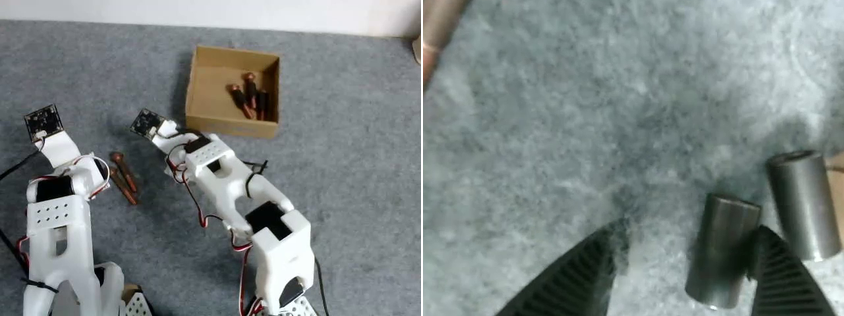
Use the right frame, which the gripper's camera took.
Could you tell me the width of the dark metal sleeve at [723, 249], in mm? 18
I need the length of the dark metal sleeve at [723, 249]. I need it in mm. 36
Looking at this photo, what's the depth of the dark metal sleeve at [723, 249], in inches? 4.5
